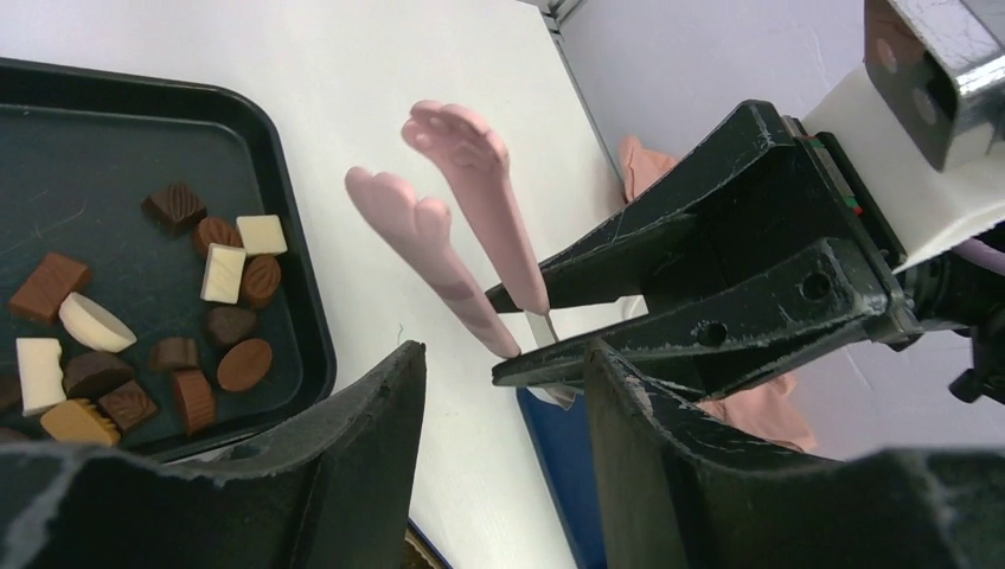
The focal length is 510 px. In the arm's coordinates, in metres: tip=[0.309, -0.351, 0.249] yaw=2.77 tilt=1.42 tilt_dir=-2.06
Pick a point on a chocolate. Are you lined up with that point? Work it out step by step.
Chocolate: pixel (61, 277)
Going straight down, the gripper lands at: (285, 463)
Gap right in the picture ≈ -0.136 m
Gap up in the picture ≈ 0.080 m
Picture right, in the arm's axes = (cos(yaw), sin(yaw)) = (cos(2.77), sin(2.77)) = (-0.932, 0.363)
Picture up, in the arm's axes = (-sin(yaw), cos(yaw)) = (-0.363, -0.932)
Move = gap right × picture right + gap up × picture up = -0.136 × (-0.932, 0.363) + 0.080 × (-0.363, -0.932) = (0.098, -0.124) m
New position = tip + move = (0.309, -0.351) + (0.098, -0.124) = (0.407, -0.475) m
Length of the move = √(0.098² + (-0.124)²) = 0.158 m
Lined up (within 0.02 m)? 0.158 ≥ 0.02, so no
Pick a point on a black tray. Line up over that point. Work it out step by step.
Black tray: pixel (109, 135)
Going straight down, the gripper lands at: (285, 463)
Gap right in the picture ≈ -0.146 m
Gap up in the picture ≈ 0.186 m
Picture right, in the arm's axes = (cos(yaw), sin(yaw)) = (cos(2.77), sin(2.77)) = (-0.932, 0.363)
Picture up, in the arm's axes = (-sin(yaw), cos(yaw)) = (-0.363, -0.932)
Move = gap right × picture right + gap up × picture up = -0.146 × (-0.932, 0.363) + 0.186 × (-0.363, -0.932) = (0.069, -0.226) m
New position = tip + move = (0.309, -0.351) + (0.069, -0.226) = (0.378, -0.577) m
Length of the move = √(0.069² + (-0.226)²) = 0.236 m
Lined up before moving (within 0.02 m)? 0.236 ≥ 0.02, so no
